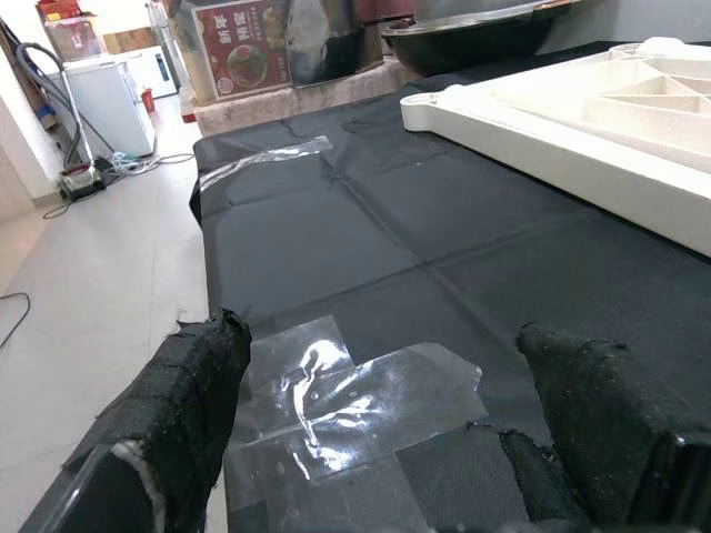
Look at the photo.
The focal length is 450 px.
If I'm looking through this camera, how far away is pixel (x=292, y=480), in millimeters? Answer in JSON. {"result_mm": 190}
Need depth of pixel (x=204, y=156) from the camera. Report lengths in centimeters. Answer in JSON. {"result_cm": 66.1}
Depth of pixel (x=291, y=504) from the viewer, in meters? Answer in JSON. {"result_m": 0.180}
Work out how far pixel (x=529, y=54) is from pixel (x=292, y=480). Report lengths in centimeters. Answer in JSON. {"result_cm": 92.5}
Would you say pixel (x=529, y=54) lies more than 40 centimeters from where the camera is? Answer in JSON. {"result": true}
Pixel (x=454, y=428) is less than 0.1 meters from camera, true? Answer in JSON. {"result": false}
